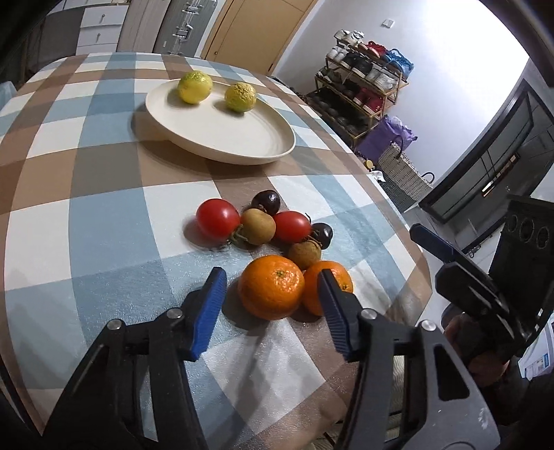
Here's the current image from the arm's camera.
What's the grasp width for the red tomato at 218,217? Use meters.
0.033 m
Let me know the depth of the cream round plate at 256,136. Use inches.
12.5 in
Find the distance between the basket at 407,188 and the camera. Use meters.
1.149 m
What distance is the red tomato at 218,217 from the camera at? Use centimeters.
16.0 cm
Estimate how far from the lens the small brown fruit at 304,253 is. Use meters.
0.186 m
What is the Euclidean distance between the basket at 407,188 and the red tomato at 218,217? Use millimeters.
1351 mm
